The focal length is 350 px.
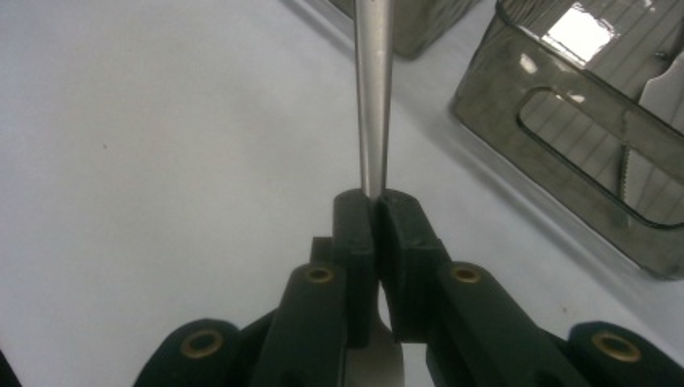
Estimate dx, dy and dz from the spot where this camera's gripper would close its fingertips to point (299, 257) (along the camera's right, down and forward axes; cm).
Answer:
(-3.1, 2.7, 7.4)

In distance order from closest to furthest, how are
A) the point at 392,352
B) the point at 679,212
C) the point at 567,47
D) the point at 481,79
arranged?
1. the point at 392,352
2. the point at 481,79
3. the point at 679,212
4. the point at 567,47

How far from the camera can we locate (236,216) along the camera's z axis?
7.60 inches

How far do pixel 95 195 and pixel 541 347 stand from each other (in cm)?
22.3

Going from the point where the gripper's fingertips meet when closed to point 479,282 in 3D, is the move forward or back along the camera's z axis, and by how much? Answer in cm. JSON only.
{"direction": "back", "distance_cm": 4.6}

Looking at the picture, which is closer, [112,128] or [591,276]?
[591,276]

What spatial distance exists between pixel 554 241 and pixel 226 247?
0.177 m

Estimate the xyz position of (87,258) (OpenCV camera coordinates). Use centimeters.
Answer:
(-13.5, 3.5, 18.5)

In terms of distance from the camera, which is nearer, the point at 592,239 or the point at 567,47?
the point at 592,239

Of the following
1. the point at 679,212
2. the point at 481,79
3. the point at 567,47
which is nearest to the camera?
the point at 481,79

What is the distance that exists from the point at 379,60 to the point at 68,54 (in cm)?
24.0

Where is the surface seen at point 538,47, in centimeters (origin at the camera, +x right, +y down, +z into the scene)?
(7.7, -5.8, 13.7)

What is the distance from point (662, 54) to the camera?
0.225m

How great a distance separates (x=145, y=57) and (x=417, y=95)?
174mm

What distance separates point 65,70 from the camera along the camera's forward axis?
220mm

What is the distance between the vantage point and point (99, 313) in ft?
0.582

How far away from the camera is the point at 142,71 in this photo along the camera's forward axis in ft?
0.722

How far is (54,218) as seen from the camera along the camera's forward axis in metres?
0.192

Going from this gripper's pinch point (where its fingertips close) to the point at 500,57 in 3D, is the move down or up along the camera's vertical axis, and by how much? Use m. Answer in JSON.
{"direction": "up", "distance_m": 0.067}

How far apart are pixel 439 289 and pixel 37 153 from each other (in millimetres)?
242

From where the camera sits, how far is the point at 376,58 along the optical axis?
82 millimetres

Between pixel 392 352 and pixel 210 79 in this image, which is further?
pixel 210 79

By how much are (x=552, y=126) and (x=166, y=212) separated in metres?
0.229

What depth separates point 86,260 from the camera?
0.185m

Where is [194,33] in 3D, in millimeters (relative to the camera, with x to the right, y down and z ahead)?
(-97, -106, 229)

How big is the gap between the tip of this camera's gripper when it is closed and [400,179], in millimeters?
92

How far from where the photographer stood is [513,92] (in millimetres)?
163
